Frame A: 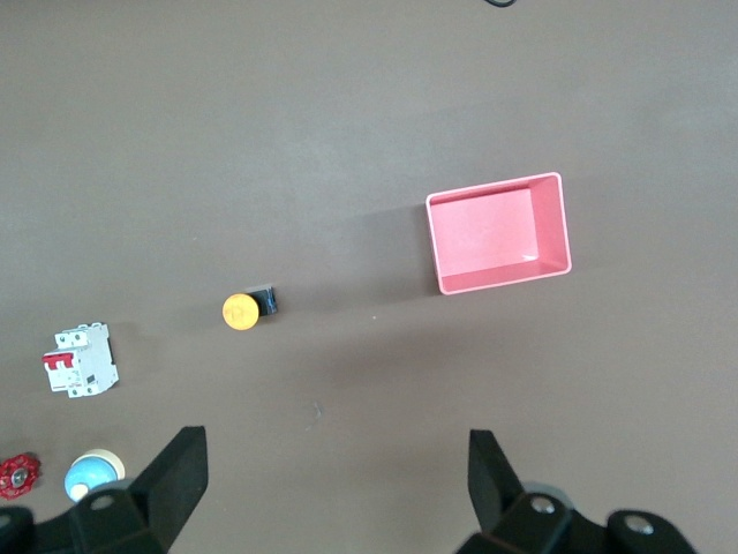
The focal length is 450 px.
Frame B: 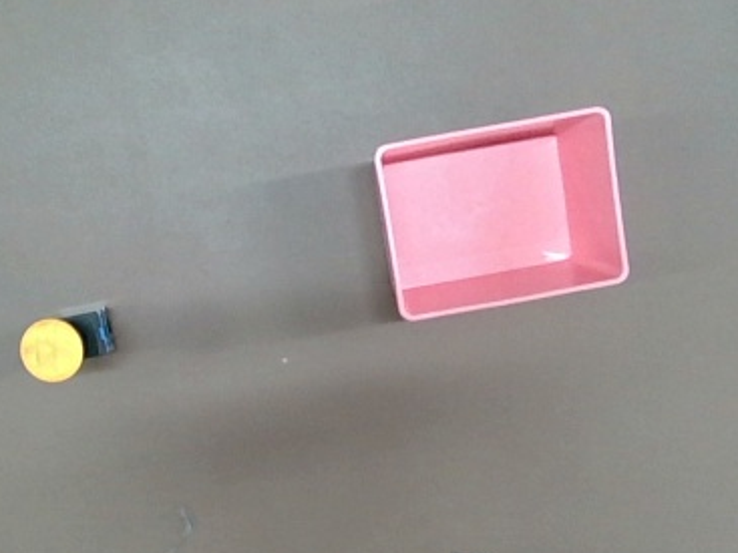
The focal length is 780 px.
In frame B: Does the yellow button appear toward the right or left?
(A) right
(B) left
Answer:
B
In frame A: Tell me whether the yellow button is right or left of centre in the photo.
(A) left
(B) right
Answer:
A
